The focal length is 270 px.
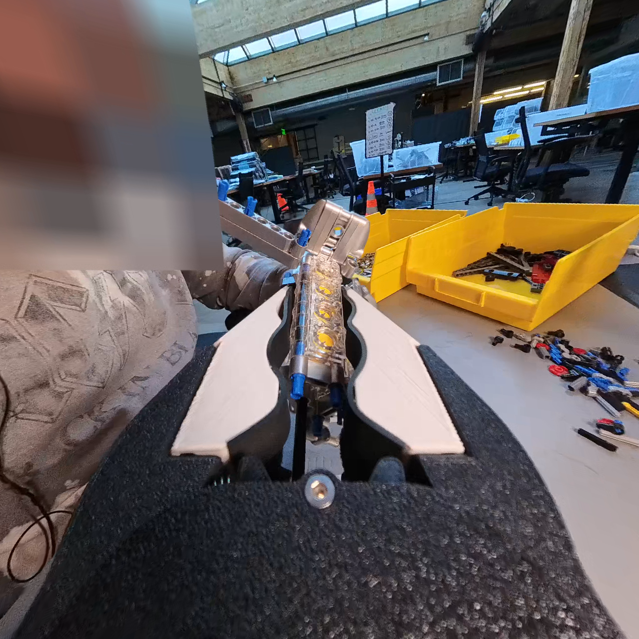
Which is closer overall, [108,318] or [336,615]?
[336,615]

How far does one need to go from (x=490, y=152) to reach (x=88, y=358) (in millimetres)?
5353

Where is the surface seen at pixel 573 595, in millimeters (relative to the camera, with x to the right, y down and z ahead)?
(41, 44, 43)

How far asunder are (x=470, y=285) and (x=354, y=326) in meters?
0.345

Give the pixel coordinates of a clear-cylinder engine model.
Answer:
(319, 321)

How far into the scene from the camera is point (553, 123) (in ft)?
8.647

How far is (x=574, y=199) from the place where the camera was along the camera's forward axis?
328.1 cm

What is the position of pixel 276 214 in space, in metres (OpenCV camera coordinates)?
(-0.792, -1.923, 4.925)

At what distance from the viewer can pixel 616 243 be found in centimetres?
37.2

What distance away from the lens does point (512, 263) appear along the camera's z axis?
1.630 feet

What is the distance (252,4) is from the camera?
13.137 ft

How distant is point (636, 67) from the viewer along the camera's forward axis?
2100 millimetres

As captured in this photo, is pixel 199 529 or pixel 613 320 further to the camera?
pixel 613 320

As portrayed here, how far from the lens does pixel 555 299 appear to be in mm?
340

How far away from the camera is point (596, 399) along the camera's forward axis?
0.831 ft

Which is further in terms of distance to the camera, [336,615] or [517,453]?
[517,453]

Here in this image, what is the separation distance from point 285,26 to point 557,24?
5053 mm

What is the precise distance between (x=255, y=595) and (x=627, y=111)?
11.937ft
